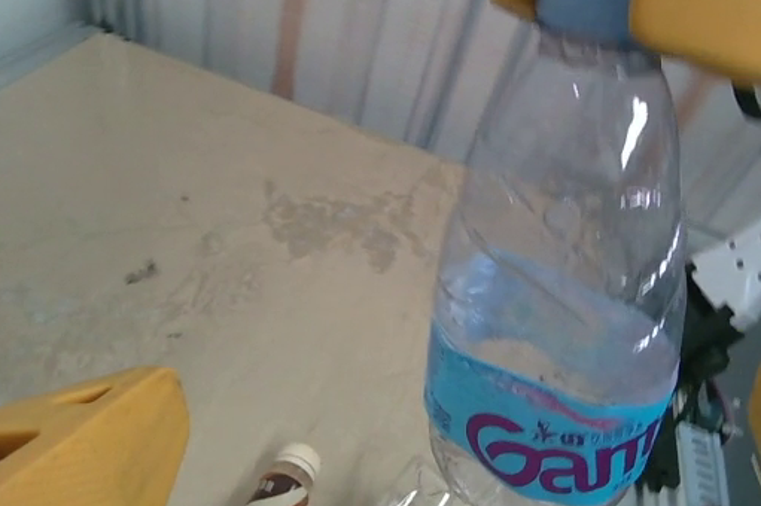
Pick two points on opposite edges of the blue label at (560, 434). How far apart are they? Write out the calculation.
True size ~ 6.4 cm
Endpoints: (425, 393), (645, 461)
Size in the image = sqrt((645 - 425)**2 + (461 - 393)**2) = 230 px
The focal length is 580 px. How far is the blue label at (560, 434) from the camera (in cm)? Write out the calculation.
Distance from the camera = focal length * true size / size in the image = 580 * 6.4 / 230 = 16.1 cm
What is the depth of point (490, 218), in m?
0.15
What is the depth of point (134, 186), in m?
0.59
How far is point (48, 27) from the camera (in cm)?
79.7
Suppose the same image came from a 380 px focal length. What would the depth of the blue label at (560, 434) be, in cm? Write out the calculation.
Distance from the camera = focal length * true size / size in the image = 380 * 6.4 / 230 = 10.6 cm
